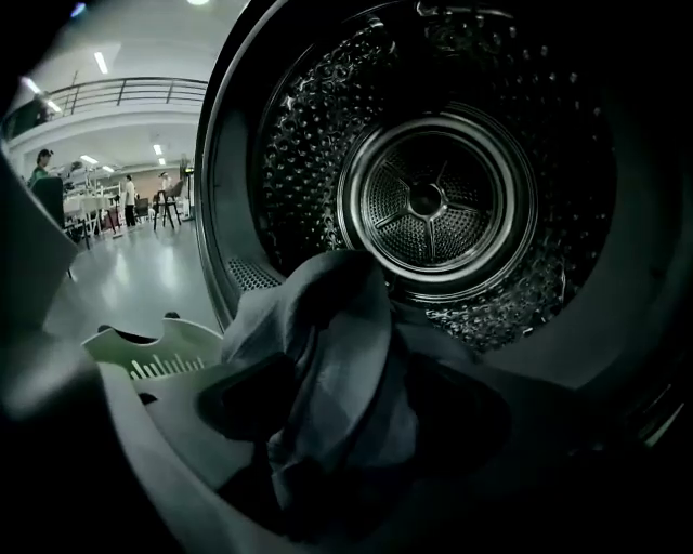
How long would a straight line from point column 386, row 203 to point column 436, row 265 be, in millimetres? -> 253 millimetres.
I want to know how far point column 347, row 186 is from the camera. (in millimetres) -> 519 millimetres.
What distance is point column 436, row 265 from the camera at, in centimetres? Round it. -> 45 centimetres.
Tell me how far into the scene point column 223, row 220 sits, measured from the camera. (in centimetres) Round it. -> 20 centimetres.
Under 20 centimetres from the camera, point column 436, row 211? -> No.
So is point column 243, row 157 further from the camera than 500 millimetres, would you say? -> No.
